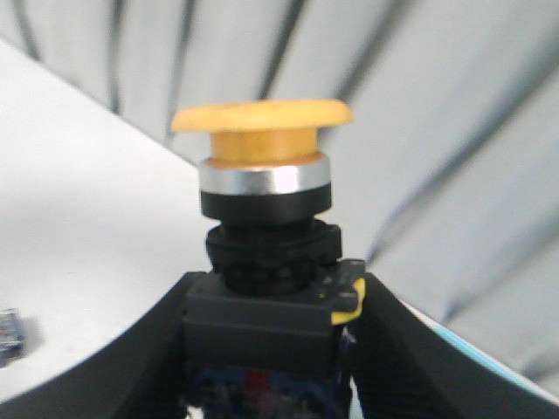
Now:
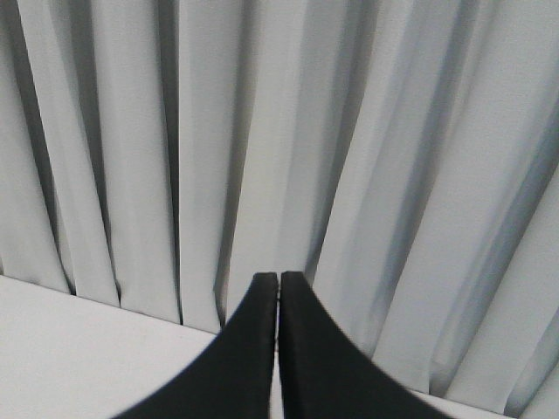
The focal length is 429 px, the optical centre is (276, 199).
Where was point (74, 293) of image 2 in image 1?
[118, 111]
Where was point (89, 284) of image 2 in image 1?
[140, 107]
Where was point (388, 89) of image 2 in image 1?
out of view
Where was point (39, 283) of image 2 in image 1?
[81, 86]
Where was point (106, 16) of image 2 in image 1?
out of view
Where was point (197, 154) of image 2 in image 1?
out of view
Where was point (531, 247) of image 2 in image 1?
out of view
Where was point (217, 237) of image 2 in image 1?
[333, 90]
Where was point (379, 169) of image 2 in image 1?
out of view
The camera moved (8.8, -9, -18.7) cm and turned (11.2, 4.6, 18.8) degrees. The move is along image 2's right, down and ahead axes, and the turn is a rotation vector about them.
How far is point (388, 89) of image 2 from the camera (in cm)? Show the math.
Same point in image 1: out of view, so can't triangulate
Estimated depth ~ 46.6 cm
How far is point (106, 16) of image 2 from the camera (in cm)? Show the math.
Same point in image 1: out of view, so can't triangulate
Estimated depth ~ 49.7 cm
